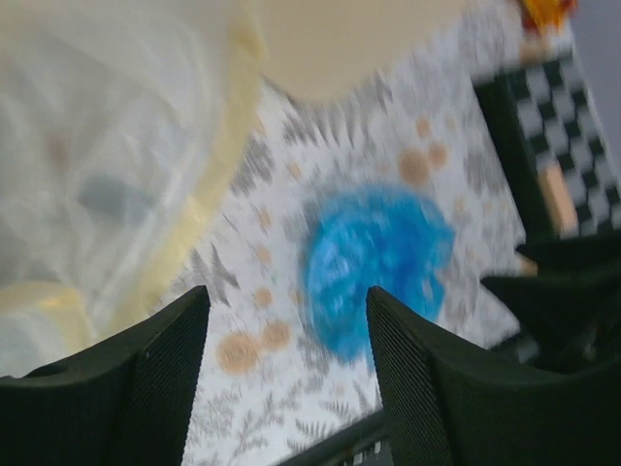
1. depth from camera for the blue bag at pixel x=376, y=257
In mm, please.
425 mm
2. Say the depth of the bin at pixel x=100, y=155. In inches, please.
12.9 in
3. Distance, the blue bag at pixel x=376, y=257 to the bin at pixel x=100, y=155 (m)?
0.270 m
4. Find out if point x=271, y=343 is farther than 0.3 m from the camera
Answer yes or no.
yes
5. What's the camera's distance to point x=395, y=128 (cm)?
49.5 cm
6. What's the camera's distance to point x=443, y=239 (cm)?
44.7 cm
